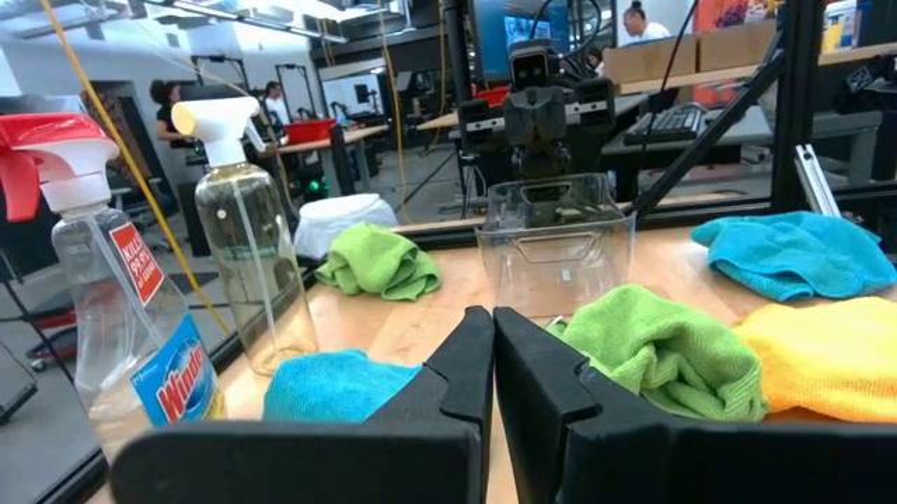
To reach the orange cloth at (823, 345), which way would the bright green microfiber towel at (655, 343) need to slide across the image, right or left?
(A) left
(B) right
(B)
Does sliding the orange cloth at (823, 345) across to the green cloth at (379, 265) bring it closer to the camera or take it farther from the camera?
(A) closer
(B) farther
(B)
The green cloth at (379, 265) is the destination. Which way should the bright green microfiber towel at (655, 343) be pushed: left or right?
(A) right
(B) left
(B)
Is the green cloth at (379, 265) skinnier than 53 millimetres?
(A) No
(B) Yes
(A)
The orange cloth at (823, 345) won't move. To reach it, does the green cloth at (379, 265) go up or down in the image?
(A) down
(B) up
(A)
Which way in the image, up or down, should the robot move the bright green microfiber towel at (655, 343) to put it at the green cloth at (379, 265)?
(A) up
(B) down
(A)
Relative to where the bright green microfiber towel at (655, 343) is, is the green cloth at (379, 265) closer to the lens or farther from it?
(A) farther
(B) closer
(A)
